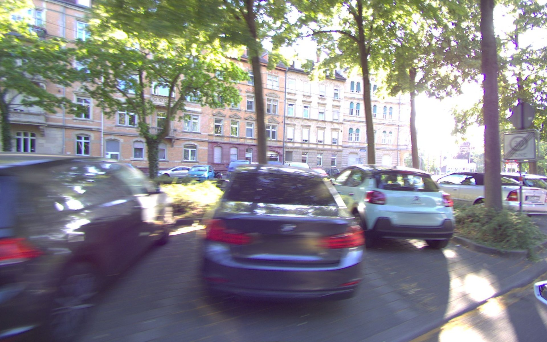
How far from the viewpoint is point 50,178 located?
2235 mm

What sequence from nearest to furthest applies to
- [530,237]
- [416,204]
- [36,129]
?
[416,204], [530,237], [36,129]

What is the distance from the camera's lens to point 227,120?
37.5 meters

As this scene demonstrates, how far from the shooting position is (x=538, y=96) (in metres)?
14.1

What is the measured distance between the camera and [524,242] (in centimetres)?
519

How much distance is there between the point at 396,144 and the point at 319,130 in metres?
15.9

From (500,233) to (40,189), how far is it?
277 inches

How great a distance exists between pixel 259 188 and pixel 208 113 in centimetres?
3485

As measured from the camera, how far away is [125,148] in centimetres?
3116

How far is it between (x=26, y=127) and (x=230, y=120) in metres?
22.3

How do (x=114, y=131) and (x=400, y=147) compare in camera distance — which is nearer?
(x=114, y=131)

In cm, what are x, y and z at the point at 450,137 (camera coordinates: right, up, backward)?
(1148, 223, -1838)

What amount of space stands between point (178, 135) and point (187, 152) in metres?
2.44

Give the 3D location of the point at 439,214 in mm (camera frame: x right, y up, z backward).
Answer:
(2810, -677, -4810)

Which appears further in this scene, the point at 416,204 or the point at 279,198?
the point at 416,204

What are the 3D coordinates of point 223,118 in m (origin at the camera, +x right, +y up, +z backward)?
(-6.91, 7.01, -37.17)

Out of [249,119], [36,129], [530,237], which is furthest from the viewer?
[249,119]

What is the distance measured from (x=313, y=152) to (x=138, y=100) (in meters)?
29.7

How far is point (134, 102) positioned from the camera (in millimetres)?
18888

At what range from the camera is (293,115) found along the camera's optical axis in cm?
4281

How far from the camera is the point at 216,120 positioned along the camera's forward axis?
121 ft

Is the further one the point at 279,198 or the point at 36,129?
the point at 36,129

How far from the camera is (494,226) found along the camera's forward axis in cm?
587
